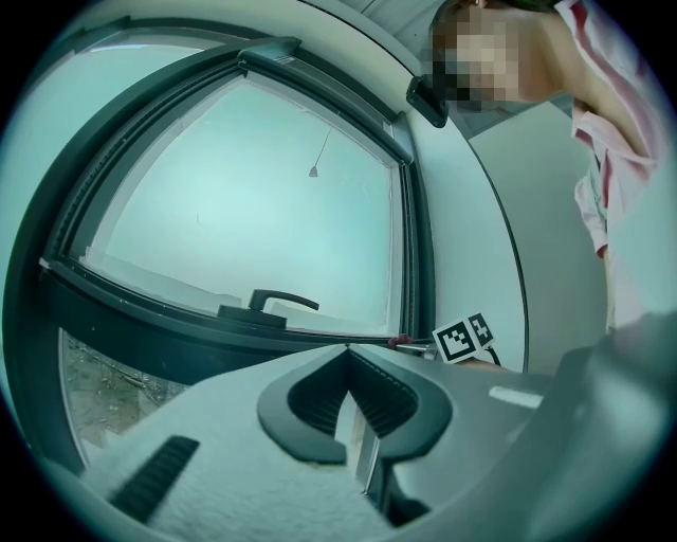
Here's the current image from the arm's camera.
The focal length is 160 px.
Nearer to camera: the cloth at [402, 342], or the spot at [252, 324]?
The spot at [252, 324] is closer.
What's the camera depth reading for the spot at [224, 145]?
Close to 29 cm.
Pick the farther one: the spot at [284, 227] or the spot at [296, 356].
The spot at [284, 227] is farther.
If I'm looking through this camera, how far away is the spot at [259, 235]?
Close to 31 cm.
What distance is there between the cloth at [402, 342] and the spot at [252, 324]?
I'd say 32 cm.
Depth check: is the spot at [304, 299] in front of the spot at [406, 274] from the camera's point of view? Return a boolean.
true
